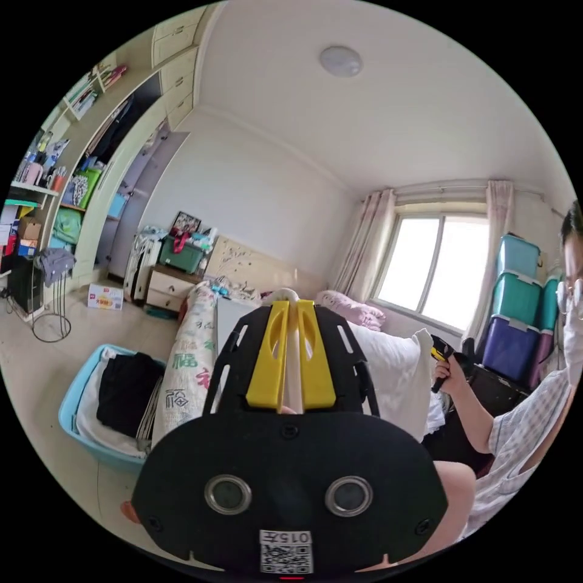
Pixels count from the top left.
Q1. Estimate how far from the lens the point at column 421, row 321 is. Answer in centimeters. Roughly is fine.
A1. The point at column 421, row 321 has a depth from the camera of 170 centimeters.

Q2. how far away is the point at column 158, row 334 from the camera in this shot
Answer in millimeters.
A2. The point at column 158, row 334 appears at a camera distance of 1338 millimeters.

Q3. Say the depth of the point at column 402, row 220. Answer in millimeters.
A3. Along the camera's viewing axis, the point at column 402, row 220 is 2544 millimeters out.

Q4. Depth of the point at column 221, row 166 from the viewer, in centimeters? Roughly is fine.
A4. Looking through the camera, the point at column 221, row 166 is about 202 centimeters away.

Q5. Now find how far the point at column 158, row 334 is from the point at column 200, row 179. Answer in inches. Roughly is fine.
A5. The straight-line distance between the point at column 200, row 179 and the point at column 158, row 334 is 85 inches.

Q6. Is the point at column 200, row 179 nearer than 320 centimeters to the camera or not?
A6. Yes.

